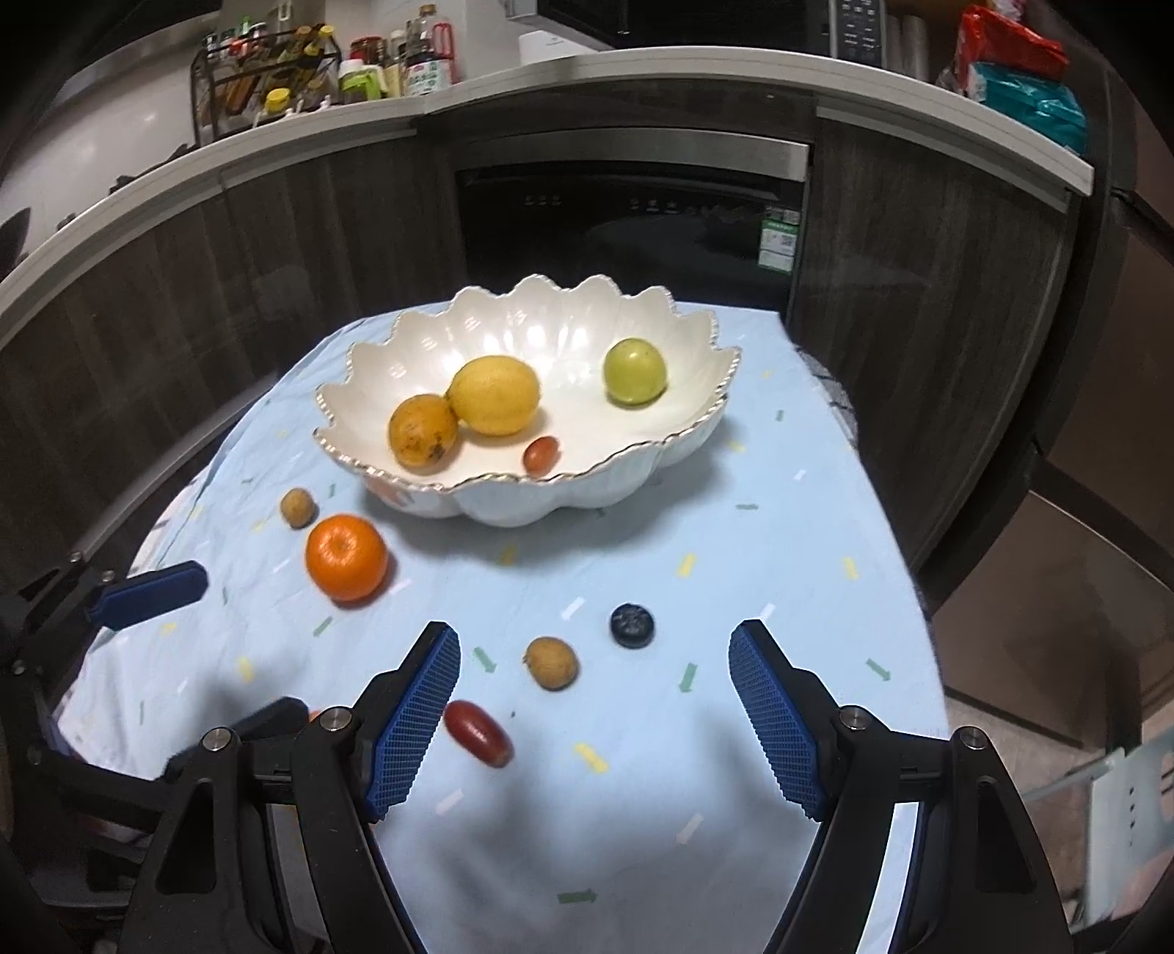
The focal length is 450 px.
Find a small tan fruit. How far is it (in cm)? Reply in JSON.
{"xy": [552, 660], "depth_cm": 18.2}
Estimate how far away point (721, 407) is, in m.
0.221
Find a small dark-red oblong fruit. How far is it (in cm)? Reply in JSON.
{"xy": [467, 720], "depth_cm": 16.5}
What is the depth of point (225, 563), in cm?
23.7
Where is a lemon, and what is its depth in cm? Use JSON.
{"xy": [495, 392], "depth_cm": 27.4}
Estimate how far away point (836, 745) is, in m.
0.067
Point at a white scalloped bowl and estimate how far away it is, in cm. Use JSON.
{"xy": [564, 332], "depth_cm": 37.9}
